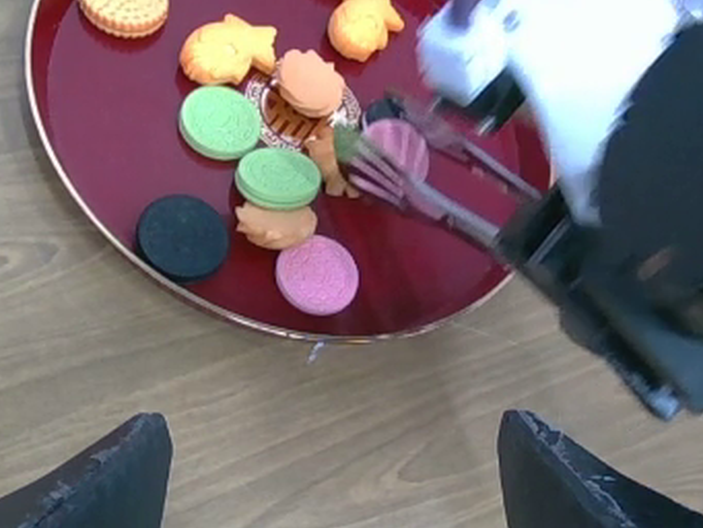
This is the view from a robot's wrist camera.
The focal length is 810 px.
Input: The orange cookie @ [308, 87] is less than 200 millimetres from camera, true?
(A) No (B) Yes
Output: A
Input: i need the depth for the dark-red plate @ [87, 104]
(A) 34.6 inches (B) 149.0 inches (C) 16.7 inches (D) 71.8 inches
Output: C
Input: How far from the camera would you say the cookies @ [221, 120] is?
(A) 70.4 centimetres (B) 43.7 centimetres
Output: B
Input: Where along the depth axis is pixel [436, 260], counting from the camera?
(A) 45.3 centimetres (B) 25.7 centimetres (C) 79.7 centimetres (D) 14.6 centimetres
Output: A
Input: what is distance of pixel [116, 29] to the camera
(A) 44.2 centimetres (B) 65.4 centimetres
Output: A
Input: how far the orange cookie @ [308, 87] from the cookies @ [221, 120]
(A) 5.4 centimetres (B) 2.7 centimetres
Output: A
